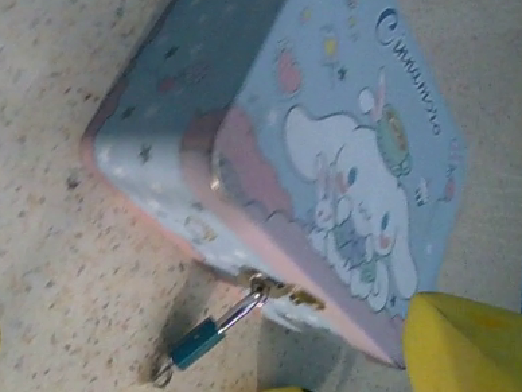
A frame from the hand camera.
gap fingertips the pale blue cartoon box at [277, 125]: 3.5 inches.
